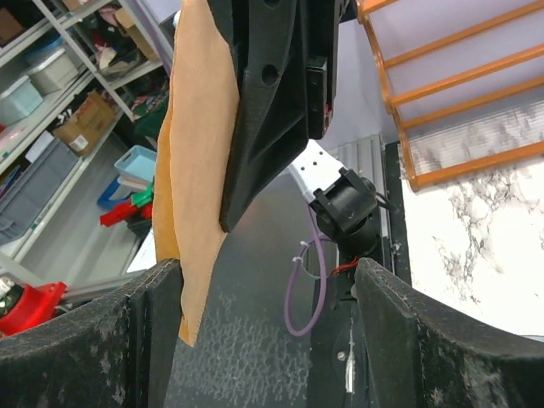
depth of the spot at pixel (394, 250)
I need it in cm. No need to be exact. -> Close to 60 centimetres.
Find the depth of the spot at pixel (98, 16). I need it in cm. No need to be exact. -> Approximately 225 centimetres.
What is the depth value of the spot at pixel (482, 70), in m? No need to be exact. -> Looks like 0.55 metres.
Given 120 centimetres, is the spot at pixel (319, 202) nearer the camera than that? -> Yes.
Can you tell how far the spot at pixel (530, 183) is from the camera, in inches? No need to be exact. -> I'd say 22 inches.
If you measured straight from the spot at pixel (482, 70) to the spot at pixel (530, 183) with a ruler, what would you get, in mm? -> Looks like 182 millimetres.
